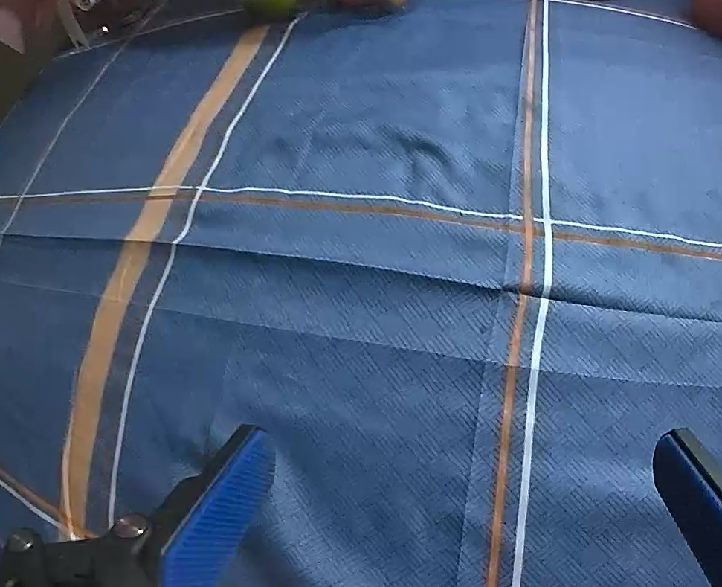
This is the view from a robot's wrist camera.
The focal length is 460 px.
**From the camera's point of view, which is nearer: the point at 609,205 or the point at 525,97?**
The point at 609,205

**What is the distance between the point at 525,97 and the point at 609,205, measured point to point? Measure in inches. No need to be exact.**
4 in

**Out of the point at 451,436 and the point at 270,97, which is closer in?**
The point at 451,436

**What's the depth of the point at 712,2 in this frame? Measure in inches. No need to be exact.**
9 in

